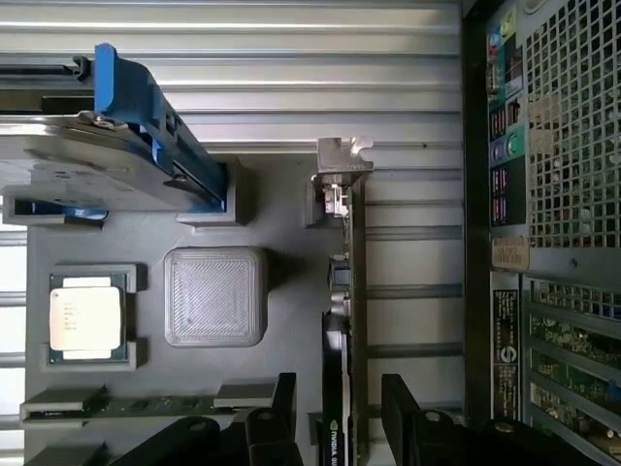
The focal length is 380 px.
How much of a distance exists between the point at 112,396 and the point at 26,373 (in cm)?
5.6

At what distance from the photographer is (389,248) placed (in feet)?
0.85

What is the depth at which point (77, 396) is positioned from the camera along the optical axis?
0.731 ft

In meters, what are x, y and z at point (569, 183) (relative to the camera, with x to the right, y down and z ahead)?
(0.117, -0.025, 0.170)

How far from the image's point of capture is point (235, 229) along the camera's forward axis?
9.80 inches

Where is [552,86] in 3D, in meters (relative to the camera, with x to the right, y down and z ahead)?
(0.117, -0.072, 0.181)

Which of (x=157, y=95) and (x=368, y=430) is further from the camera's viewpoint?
(x=368, y=430)

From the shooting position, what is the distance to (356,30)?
0.26m

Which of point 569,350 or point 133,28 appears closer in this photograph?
point 569,350

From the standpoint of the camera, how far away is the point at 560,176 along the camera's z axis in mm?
176

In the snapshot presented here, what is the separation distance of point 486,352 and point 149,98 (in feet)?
0.76

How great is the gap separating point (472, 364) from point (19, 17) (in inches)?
14.76

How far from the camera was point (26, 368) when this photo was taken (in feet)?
0.79

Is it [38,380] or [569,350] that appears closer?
[569,350]

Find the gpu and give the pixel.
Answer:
(356, 282)

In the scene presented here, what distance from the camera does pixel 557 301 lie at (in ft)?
0.69

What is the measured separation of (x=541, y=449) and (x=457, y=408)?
185mm

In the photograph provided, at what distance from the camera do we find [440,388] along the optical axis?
0.837 feet

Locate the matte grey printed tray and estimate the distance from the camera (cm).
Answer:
(276,218), 25.0 cm
